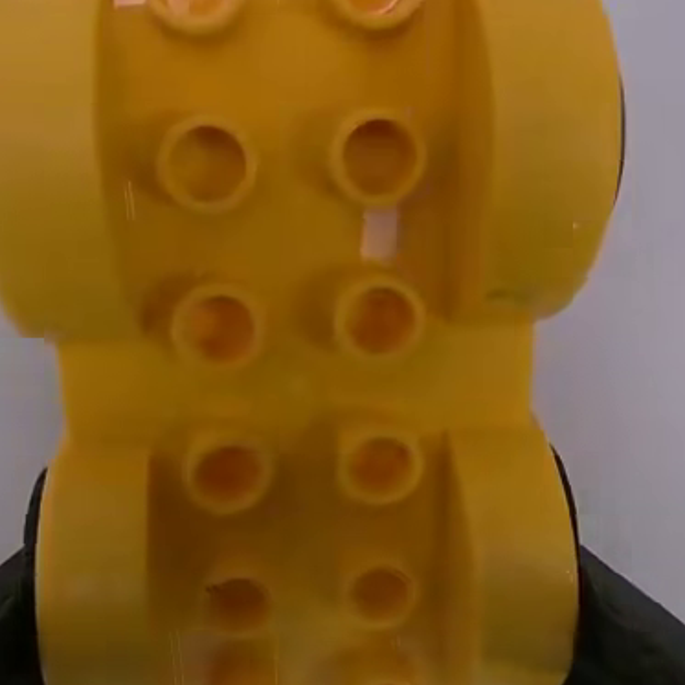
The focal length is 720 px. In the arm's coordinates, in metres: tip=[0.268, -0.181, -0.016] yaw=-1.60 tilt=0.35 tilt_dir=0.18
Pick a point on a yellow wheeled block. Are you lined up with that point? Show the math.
Yellow wheeled block: at (292, 142)
Spot straight below the gripper: (298, 575)
Error right in the picture ≈ 0.001 m
Error up in the picture ≈ 0.053 m
Picture right, in the arm's axes = (cos(yaw), sin(yaw)) = (cos(-1.60), sin(-1.60)) = (-0.029, -1.000)
Picture up, in the arm's axes = (-sin(yaw), cos(yaw)) = (1.000, -0.029)
Move = error right × picture right + error up × picture up = 0.001 × (-0.029, -1.000) + 0.053 × (1.000, -0.029) = (0.053, -0.003) m
New position = tip + move = (0.268, -0.181) + (0.053, -0.003) = (0.321, -0.184) m
Distance to move = √(0.053² + (-0.003)²) = 0.053 m
Lined up (within 0.02 m)? 0.053 ≥ 0.02, so no
